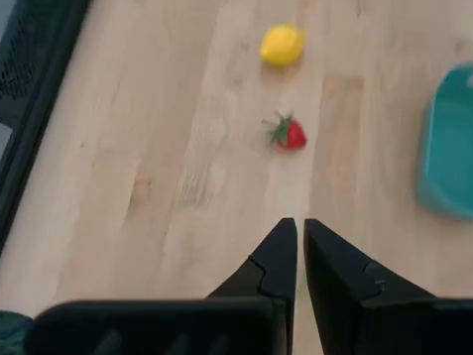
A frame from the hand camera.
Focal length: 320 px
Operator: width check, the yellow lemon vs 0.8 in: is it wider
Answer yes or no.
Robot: Yes
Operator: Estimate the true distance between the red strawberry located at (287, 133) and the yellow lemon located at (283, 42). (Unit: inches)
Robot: 4.1
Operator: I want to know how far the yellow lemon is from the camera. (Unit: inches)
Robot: 13.7
